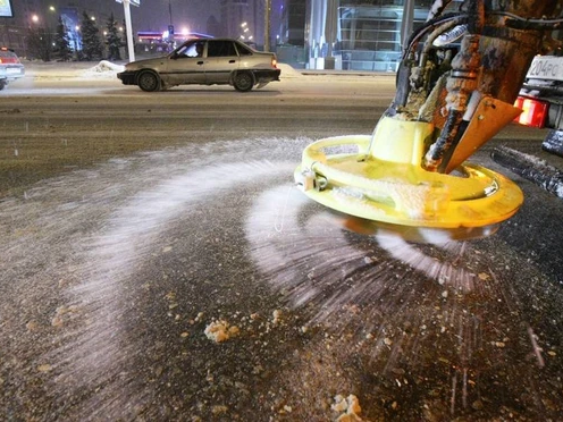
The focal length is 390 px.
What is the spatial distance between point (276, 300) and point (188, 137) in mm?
4296

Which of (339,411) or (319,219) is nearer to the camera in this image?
(339,411)

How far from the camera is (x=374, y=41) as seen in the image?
29711mm

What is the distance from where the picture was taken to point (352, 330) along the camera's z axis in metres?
1.79

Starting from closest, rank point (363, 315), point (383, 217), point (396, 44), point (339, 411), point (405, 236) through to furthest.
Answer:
point (339, 411) → point (363, 315) → point (383, 217) → point (405, 236) → point (396, 44)

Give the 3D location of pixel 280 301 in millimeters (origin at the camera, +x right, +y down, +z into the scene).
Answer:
(-2, 464, 1997)

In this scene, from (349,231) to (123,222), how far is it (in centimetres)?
169

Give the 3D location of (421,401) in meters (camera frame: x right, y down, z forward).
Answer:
(0.52, 0.70, 1.44)

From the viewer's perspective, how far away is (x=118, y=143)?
5.39 metres

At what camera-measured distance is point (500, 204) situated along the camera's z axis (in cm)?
234

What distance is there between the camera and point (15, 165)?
4.30 m

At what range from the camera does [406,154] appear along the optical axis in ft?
8.59

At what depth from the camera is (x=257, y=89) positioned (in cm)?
1361

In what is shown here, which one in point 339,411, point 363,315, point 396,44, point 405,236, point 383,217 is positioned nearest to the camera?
point 339,411

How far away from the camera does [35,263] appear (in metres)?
2.34

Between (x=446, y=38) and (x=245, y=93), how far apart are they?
395 inches

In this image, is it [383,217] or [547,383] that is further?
[383,217]

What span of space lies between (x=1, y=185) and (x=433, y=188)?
3777 mm

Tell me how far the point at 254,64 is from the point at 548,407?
492 inches

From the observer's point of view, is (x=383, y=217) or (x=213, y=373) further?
(x=383, y=217)

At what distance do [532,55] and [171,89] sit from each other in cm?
1259

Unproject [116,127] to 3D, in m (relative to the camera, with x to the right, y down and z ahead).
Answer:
(-2.75, -1.39, 6.49)

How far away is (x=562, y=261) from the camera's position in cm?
242
